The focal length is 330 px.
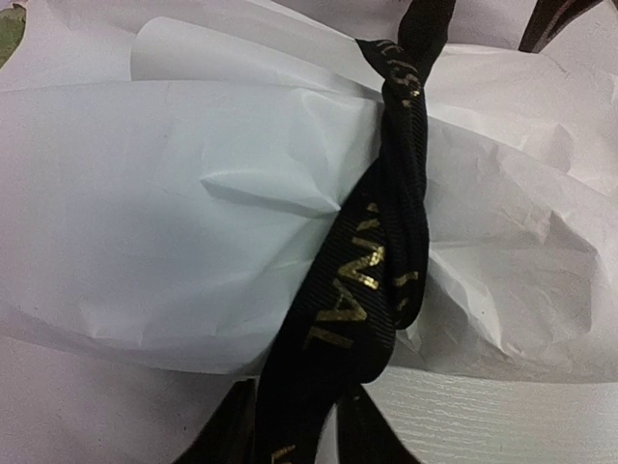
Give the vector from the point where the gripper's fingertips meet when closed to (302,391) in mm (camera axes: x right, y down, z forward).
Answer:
(0, -15, -26)

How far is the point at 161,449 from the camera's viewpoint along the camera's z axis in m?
0.11

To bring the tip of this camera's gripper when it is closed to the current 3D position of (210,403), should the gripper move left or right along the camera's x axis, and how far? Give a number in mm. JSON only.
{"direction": "left", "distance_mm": 36}

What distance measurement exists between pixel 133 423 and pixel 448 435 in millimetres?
132

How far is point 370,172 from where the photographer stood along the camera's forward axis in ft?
0.23

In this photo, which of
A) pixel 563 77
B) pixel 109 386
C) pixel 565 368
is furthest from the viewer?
pixel 563 77

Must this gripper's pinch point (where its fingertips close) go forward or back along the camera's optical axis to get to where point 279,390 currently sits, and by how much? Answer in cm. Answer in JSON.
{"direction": "back", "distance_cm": 2.5}

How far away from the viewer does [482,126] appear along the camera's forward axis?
0.451 ft

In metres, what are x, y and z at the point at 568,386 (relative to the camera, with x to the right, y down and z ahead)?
(0.115, 0.069, 0.097)

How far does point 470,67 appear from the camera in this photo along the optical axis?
5.88 inches

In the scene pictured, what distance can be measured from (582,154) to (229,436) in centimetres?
19.6

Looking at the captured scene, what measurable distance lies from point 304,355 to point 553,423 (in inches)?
4.83

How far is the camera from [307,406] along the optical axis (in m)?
0.07

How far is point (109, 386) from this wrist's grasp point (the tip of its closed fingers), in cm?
9.4

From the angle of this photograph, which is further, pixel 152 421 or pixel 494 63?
pixel 494 63

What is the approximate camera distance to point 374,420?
0.216 feet

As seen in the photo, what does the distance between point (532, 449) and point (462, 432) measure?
0.124 feet

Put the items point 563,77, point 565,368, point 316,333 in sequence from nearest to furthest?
point 316,333 → point 565,368 → point 563,77

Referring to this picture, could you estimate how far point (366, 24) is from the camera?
16.8 centimetres

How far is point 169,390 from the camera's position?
0.12 m

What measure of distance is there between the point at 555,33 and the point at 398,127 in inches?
5.38

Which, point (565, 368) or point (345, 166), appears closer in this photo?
point (345, 166)

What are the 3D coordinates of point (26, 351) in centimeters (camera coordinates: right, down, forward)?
(-15.4, 7.0, 13.0)

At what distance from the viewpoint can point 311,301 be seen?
6.7cm

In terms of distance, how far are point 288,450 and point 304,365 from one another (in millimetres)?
26

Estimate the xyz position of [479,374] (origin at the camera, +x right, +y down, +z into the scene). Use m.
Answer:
(0.069, 0.057, 0.105)

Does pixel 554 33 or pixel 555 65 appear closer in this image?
pixel 554 33
